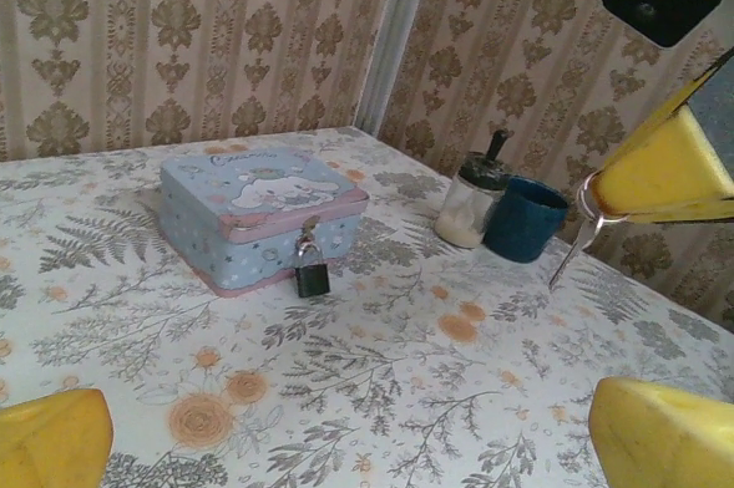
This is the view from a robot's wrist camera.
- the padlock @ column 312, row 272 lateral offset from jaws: 2.8 cm left.
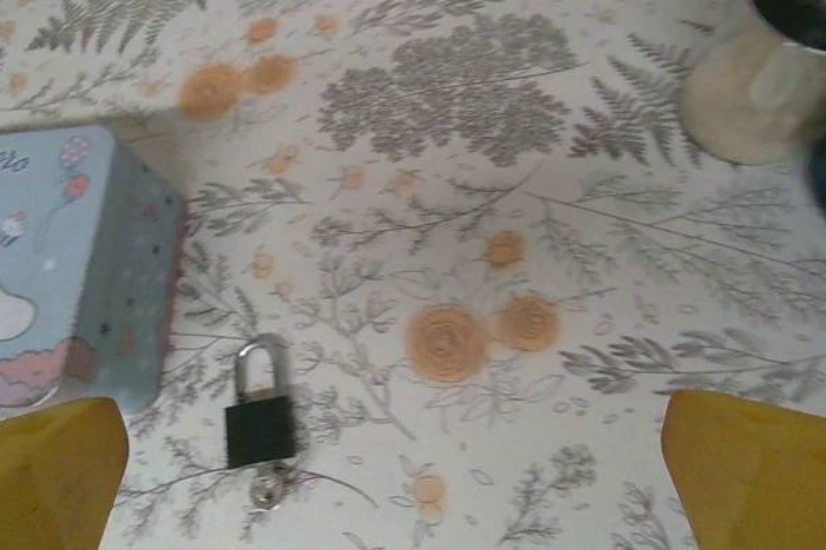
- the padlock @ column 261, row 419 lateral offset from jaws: 6.0 cm left.
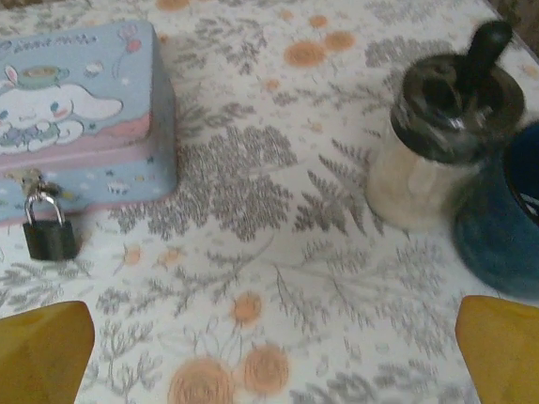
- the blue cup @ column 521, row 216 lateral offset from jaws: 12.4 cm right.
